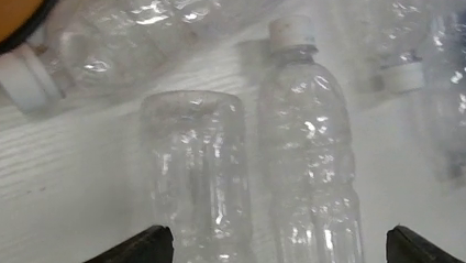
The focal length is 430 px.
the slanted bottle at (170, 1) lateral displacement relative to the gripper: 6.9 cm left
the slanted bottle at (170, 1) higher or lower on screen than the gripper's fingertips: higher
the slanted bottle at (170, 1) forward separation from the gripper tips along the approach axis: 16.9 cm
